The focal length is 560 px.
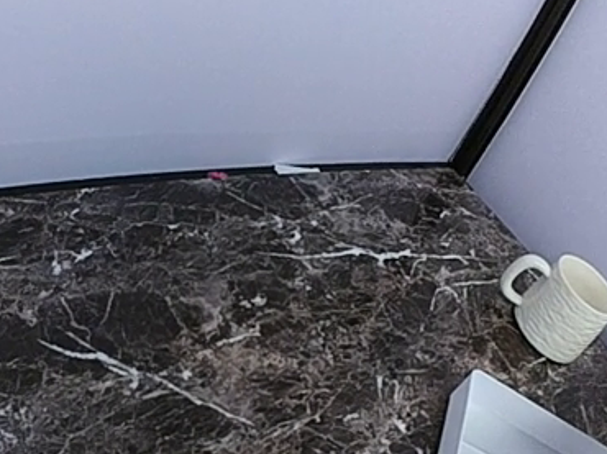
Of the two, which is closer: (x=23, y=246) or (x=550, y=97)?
(x=23, y=246)

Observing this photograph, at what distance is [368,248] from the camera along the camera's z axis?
614 mm

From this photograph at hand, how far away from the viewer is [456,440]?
0.411 meters

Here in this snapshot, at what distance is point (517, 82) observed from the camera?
32.08 inches

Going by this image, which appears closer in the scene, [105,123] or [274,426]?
[274,426]

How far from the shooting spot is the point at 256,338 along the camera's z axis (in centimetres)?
46.1

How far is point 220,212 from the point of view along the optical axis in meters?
0.566

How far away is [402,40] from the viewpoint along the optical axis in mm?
663

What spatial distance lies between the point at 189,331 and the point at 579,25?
0.699m

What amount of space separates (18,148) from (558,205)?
0.728m

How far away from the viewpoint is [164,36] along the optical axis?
49.5 centimetres

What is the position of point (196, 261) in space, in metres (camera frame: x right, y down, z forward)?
(-0.097, 0.031, 0.502)

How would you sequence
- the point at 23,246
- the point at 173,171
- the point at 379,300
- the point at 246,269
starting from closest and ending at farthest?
the point at 23,246 < the point at 246,269 < the point at 379,300 < the point at 173,171

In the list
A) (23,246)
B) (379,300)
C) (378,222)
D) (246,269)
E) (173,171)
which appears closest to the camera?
(23,246)

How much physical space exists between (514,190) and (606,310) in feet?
1.056

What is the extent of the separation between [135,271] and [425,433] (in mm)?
286

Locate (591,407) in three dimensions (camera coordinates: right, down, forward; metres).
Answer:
(0.334, 0.195, 0.565)

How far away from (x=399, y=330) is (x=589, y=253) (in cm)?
40.5

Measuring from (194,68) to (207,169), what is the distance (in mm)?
140

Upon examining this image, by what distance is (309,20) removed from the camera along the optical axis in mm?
570

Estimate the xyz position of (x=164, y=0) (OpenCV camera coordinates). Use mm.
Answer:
(-119, -205, 469)

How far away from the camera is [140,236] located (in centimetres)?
49.8

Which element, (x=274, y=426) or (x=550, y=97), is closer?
(x=274, y=426)
